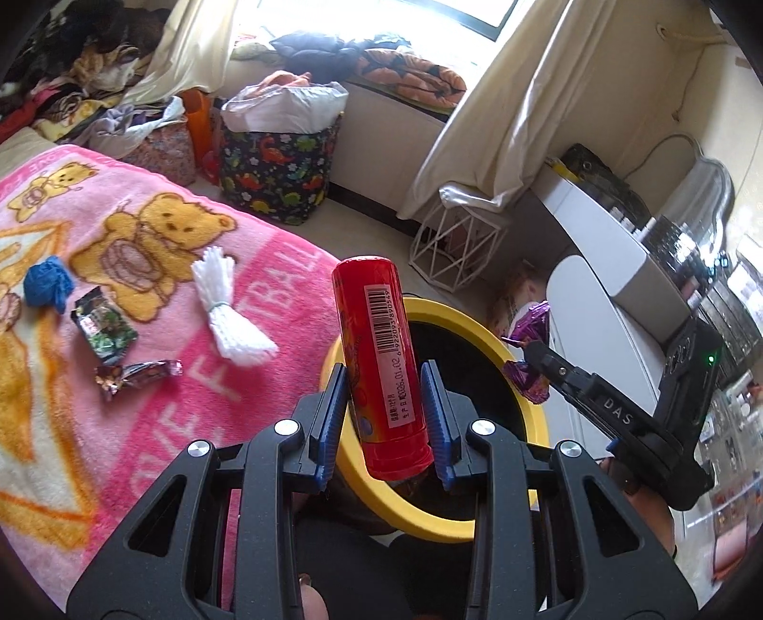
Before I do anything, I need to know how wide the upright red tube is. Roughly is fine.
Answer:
1 in
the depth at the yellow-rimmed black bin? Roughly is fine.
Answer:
15 in
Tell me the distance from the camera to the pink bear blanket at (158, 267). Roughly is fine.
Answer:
10 in
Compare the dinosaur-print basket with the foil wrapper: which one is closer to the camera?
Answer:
the foil wrapper
